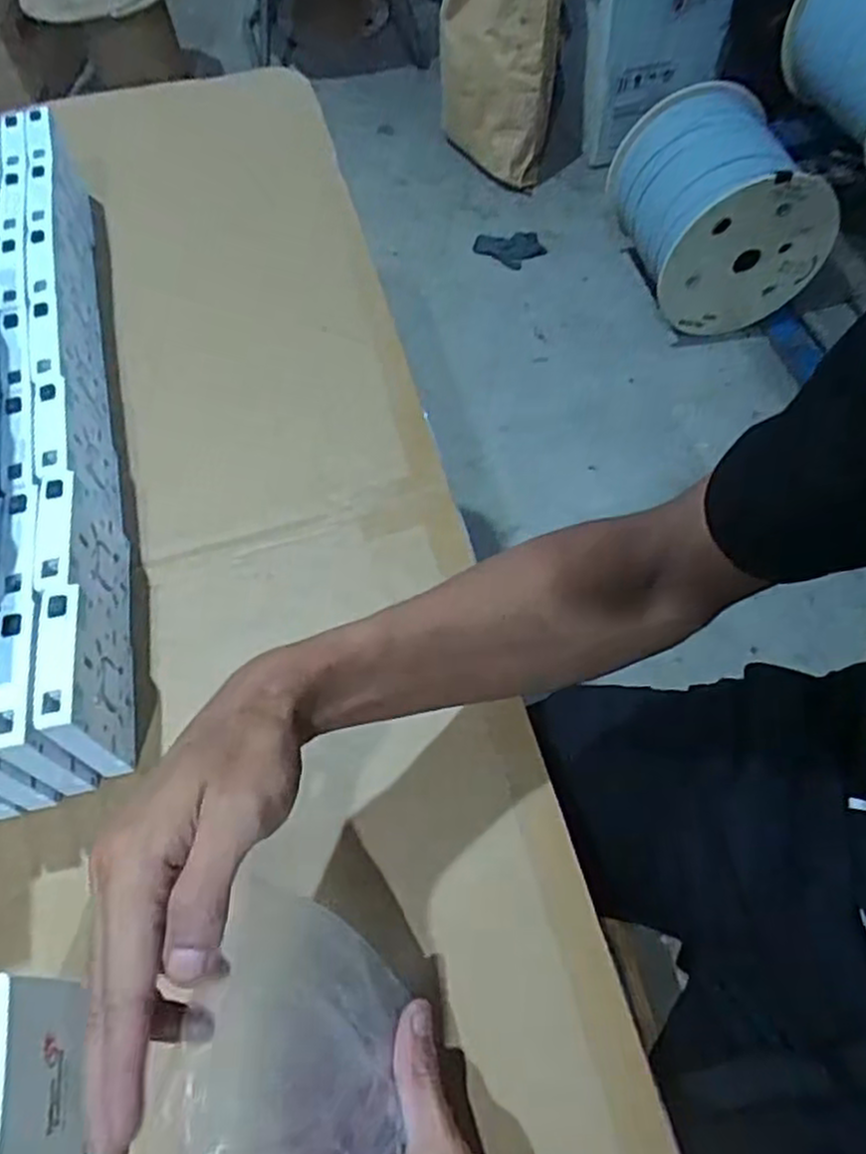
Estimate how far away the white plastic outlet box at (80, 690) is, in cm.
44.9
